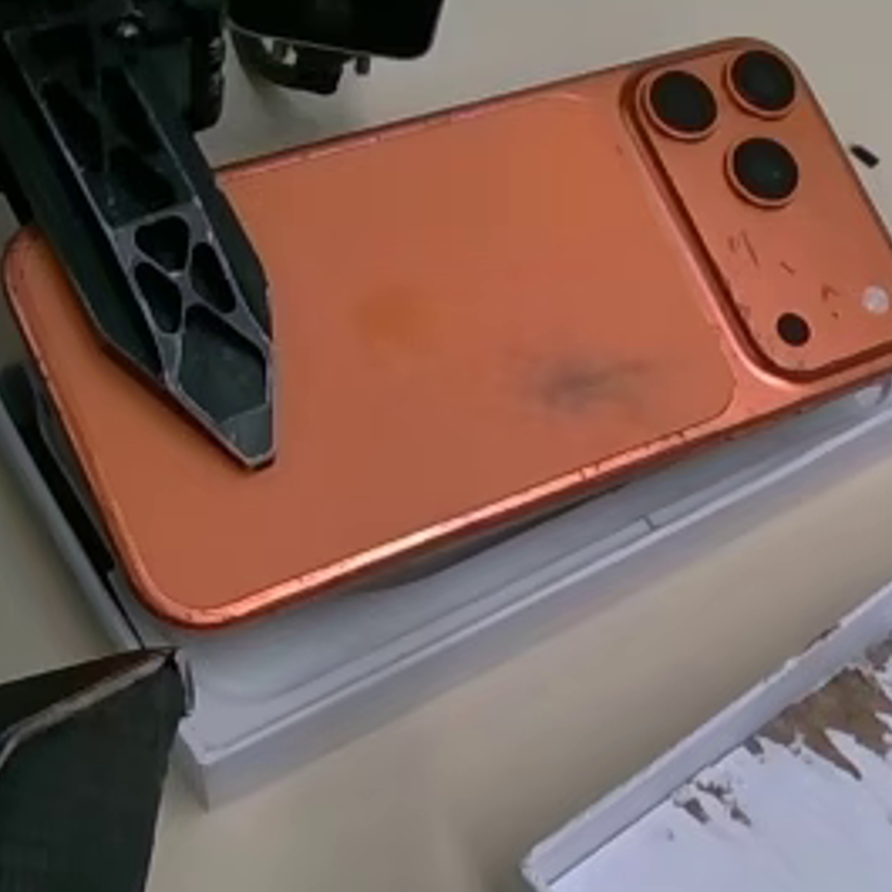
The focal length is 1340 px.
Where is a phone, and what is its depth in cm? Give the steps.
Position in the image: (543, 291)
Edge pixels: (404, 122), (538, 510)
Span in the image = √((538 - 404)² + (510 - 122)²) = 410 px
Real span ≈ 8.1 cm
Depth = focal length × real span / span in the image = 1340 × 8.1 / 410 = 26.5 cm
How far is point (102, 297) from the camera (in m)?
0.22
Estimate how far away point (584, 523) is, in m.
0.28
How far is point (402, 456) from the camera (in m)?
0.24
